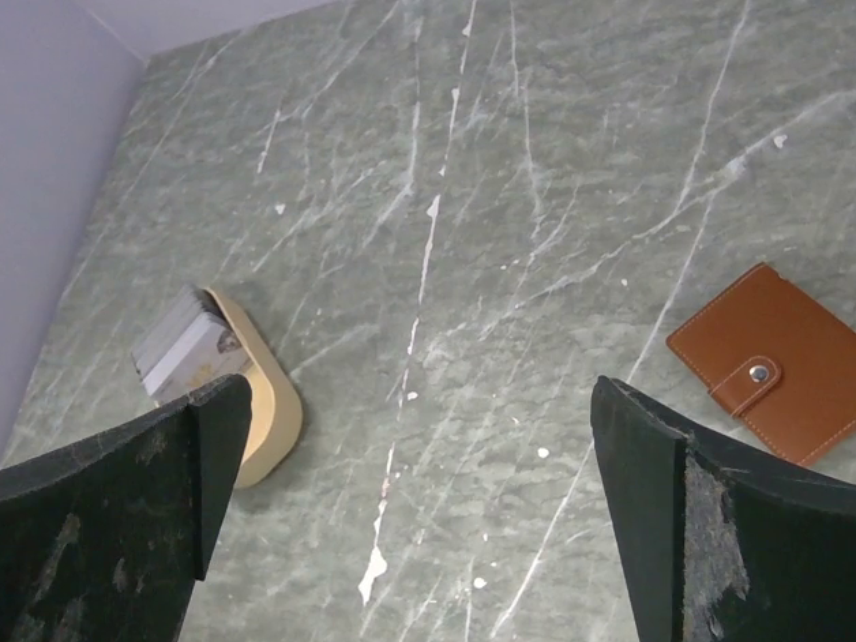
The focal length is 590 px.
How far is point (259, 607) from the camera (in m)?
0.454
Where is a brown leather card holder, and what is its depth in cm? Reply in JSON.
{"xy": [789, 370], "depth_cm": 33.9}
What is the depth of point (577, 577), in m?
0.365
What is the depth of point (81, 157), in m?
0.764
